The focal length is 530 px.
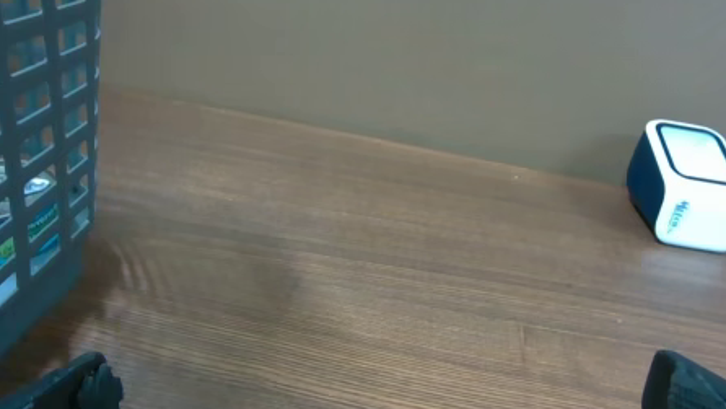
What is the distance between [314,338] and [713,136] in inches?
18.53

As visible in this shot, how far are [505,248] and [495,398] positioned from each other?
0.554 ft

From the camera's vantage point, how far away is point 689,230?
492 mm

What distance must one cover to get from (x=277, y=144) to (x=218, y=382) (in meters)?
0.321

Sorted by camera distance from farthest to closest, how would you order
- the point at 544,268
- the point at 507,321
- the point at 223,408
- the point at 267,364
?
the point at 544,268 > the point at 507,321 > the point at 267,364 > the point at 223,408

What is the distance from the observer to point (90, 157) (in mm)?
319

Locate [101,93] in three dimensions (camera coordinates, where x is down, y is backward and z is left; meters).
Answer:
(-0.133, -0.638, 0.312)

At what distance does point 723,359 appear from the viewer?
1.230 feet

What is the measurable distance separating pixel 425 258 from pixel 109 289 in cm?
23.3

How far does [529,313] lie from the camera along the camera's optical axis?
0.392m

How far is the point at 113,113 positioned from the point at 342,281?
364 millimetres

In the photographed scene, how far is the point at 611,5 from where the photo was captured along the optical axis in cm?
53.1

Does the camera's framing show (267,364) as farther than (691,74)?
No

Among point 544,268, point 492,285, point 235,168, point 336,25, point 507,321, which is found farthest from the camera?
point 336,25

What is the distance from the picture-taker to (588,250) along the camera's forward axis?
477 mm

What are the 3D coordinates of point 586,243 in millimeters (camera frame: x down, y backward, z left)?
(37, -487, -210)

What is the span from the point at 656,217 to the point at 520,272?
6.88 inches

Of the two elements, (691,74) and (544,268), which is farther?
(691,74)

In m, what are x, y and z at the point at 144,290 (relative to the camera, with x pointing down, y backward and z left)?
(0.058, -0.362, 0.147)

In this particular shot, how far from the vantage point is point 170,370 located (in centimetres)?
30.8

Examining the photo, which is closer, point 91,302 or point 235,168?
point 91,302

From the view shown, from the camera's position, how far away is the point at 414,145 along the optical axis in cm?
64.5

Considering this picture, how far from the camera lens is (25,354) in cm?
30.4
